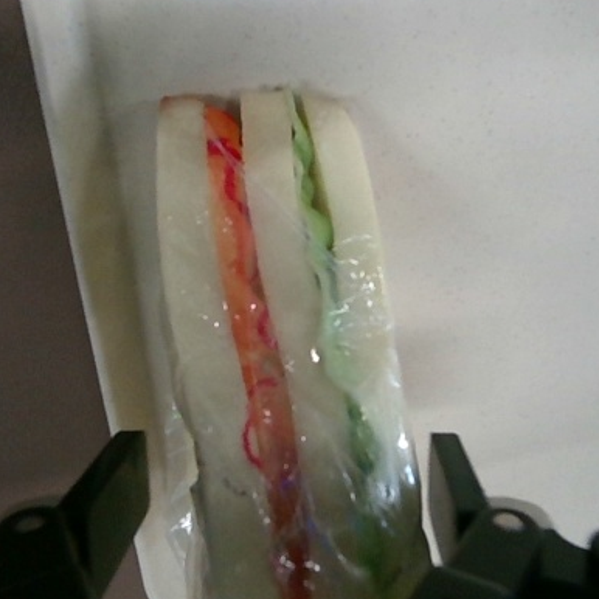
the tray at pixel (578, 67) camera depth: 158 millimeters
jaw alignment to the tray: right: 76 millimeters, up: 102 millimeters
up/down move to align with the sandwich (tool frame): up: 33 millimeters
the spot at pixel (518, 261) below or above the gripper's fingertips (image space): above
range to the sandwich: 125 millimeters
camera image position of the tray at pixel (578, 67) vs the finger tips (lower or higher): higher
